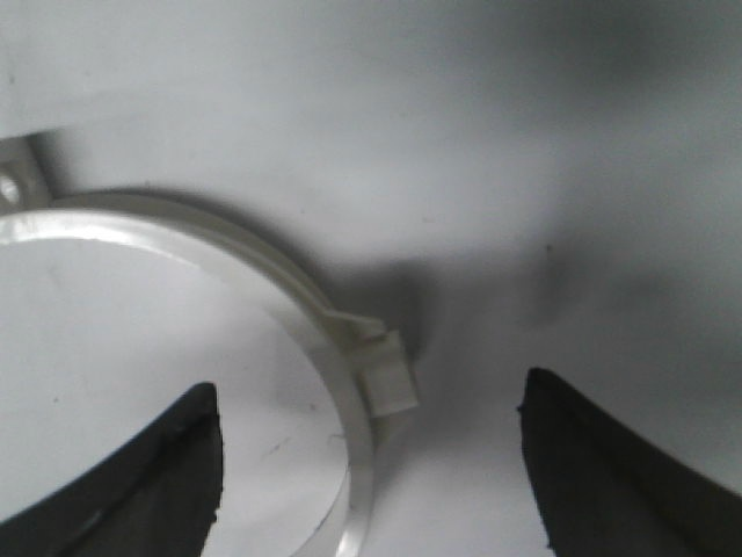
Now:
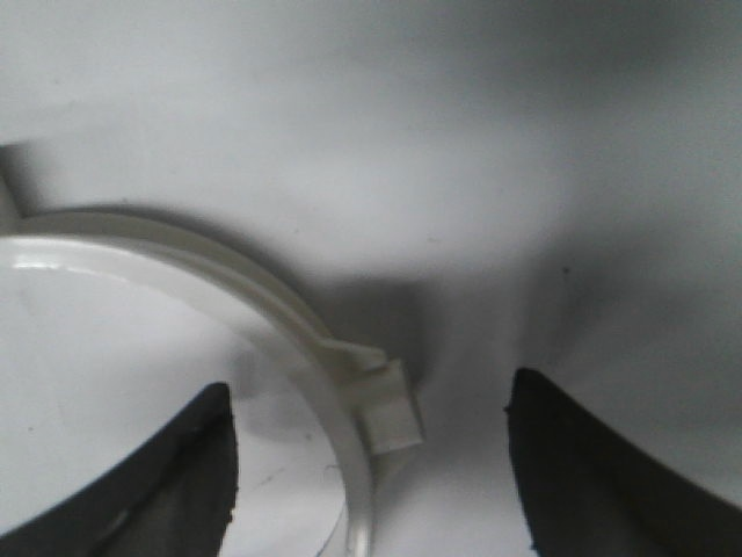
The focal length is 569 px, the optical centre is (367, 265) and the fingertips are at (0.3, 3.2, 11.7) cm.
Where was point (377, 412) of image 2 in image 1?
[377, 377]
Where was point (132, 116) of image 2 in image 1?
[154, 105]
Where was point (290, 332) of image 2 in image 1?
[298, 301]
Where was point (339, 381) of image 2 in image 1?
[343, 348]
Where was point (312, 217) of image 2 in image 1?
[316, 198]
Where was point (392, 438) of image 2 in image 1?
[391, 401]
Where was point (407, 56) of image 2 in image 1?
[405, 51]
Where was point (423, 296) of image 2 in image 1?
[422, 276]
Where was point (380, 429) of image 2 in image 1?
[380, 393]
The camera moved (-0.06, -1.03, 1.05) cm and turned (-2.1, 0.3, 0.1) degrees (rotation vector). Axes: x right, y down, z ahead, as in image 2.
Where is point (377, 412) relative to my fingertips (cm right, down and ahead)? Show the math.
Match in image 1: (377, 377)
Lens distortion: small
Corrected for the turn = (377, 377) rotated by (2.1, -0.3, -0.1) degrees = (374, 355)
Parallax in y = 355 - 412 = -57 px
Pixels from centre = 355 - 265 = 90 px
Depth = (focal length × move down - pixels from centre × move ahead) / parallax = (569 × (-1.03) - 90 × 1.05) / (-57) = (-586.07 - 94.5) / (-57) = -680.57 / (-57) = 11.9 cm
Right of the camera = (x - centre x) × depth / focal length = (377 - 367) × 11.9 / 569 = 0.2 cm
Down from the camera = (y - centre y) × depth / focal length = (412 - 265) × 11.9 / 569 = 3.1 cm
Offset = (right, down, depth) - fingertips = (0.2, 3.1, 11.9) - (0.3, 3.2, 11.7) = (-0.1, -0.1, 0.2) cm
Would the fingertips close on that exact spot? yes
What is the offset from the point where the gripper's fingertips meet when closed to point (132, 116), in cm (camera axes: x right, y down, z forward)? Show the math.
Match in image 1: (154, 105)
Lens distortion: small
Corrected for the turn = (154, 105) rotated by (2.1, -0.3, -0.1) degrees = (148, 82)
Parallax in y = 82 - 116 = -34 px
Pixels from centre = 82 - 265 = -183 px
Depth = (focal length × move down - pixels from centre × move ahead) / parallax = (569 × (-1.03) - (-183) × 1.05) / (-34) = (-586.07 - (-192.15)) / (-34) = -393.92 / (-34) = 11.6 cm
Right of the camera = (x - centre x) × depth / focal length = (132 - 367) × 11.6 / 569 = -4.8 cm
Down from the camera = (y - centre y) × depth / focal length = (116 - 265) × 11.6 / 569 = -3.0 cm
Offset = (right, down, depth) - fingertips = (-4.8, -3.0, 11.6) - (0.3, 3.2, 11.7) = (-5.1, -6.2, -0.1) cm
Would the fingertips close on that exact spot? no
